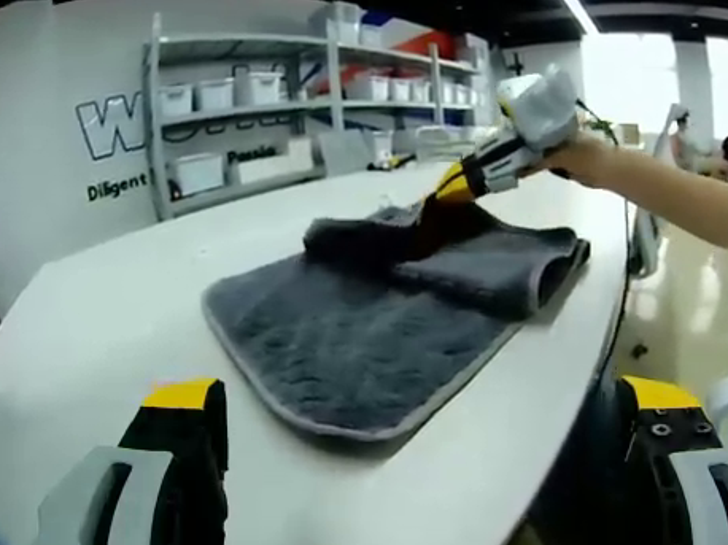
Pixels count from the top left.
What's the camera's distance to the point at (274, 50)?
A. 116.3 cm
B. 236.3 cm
B
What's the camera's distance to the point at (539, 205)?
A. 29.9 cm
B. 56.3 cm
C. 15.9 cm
B
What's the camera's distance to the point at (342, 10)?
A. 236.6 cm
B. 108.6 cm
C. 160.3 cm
A
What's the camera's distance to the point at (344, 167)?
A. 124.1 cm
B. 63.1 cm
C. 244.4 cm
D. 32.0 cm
C
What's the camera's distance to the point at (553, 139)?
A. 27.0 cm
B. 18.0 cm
A
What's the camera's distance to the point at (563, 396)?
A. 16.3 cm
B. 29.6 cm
A
